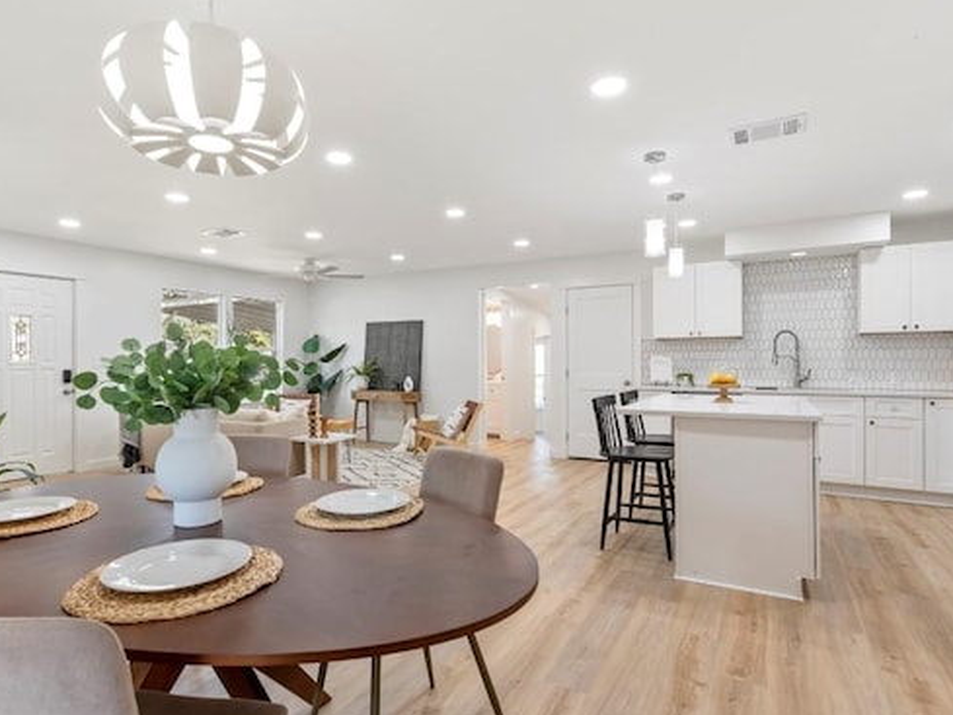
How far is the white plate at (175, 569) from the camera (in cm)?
115.0
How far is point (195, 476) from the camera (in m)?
1.504
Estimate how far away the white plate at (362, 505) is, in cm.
164.0
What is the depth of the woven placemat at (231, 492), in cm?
189.3
